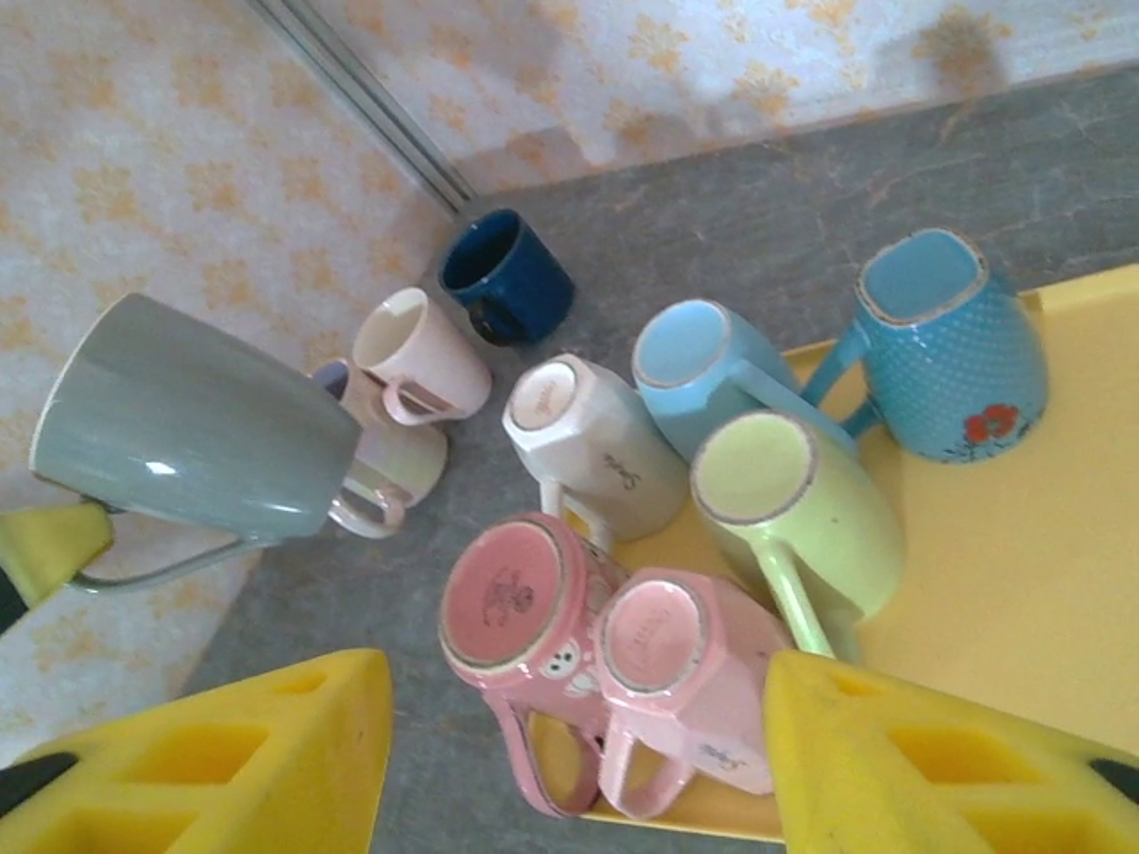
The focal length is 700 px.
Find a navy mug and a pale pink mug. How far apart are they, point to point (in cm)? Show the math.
Navy mug: at (500, 271), depth ≈ 54.9 cm
Pale pink mug: at (527, 586), depth ≈ 32.4 cm
Offset in the image plane ≈ 19.9 cm
Depth offset = 54.9 − 32.4 = 22.5 cm
Straight-line distance = √(offset in the image plane² + depth offset²) = √(19.9² + 22.5²) = 30.0 cm
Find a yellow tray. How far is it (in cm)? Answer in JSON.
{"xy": [1009, 614], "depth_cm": 30.7}
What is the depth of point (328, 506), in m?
0.293
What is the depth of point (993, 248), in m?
0.410
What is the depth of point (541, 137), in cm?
72.8
